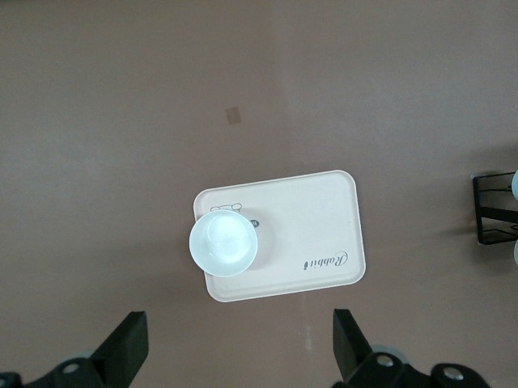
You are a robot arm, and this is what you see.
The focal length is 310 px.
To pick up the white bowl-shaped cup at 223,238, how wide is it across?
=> 118 millimetres
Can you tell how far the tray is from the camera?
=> 596 millimetres
